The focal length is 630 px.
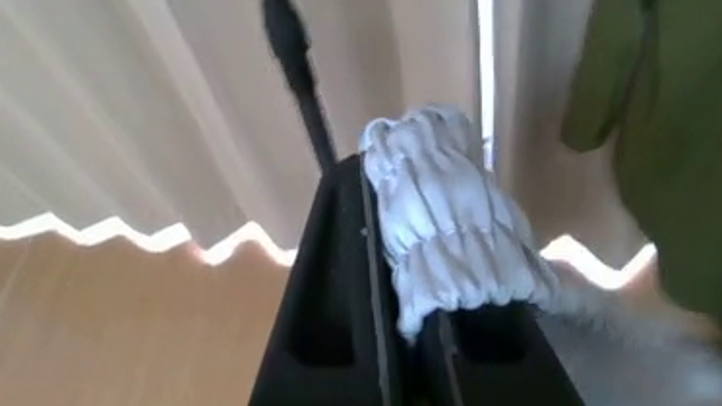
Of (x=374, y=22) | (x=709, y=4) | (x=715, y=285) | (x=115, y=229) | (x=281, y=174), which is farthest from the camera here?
(x=115, y=229)

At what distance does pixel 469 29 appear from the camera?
75.0cm

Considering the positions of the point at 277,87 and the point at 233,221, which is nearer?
the point at 277,87

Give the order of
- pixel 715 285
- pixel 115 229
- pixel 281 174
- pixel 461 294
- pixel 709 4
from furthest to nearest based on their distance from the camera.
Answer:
pixel 115 229
pixel 281 174
pixel 715 285
pixel 709 4
pixel 461 294

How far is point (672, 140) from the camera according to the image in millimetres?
622

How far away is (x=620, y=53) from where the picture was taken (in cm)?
67.4

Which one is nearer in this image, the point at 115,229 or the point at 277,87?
the point at 277,87

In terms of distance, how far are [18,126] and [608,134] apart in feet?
3.23

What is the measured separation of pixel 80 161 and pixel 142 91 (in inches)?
12.00

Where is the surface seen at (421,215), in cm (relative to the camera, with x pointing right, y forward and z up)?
(0.8, 8.7, -0.2)

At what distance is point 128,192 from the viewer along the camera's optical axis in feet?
4.28

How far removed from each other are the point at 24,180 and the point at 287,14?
105.7 centimetres

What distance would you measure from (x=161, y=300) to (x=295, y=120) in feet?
1.98

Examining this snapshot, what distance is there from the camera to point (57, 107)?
1059 millimetres

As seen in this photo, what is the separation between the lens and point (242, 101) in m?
0.93

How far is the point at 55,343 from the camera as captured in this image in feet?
4.52

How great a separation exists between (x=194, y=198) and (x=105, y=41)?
417 mm

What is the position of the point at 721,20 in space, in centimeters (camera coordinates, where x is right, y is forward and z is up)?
(28.0, 50.3, 14.3)

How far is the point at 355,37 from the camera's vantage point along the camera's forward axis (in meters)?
0.83

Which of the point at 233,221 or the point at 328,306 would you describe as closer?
the point at 328,306

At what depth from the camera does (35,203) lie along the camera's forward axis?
1.41m

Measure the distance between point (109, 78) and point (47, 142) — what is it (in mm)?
295

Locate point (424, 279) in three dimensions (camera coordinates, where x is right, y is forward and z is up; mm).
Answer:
(8, 80, -9)
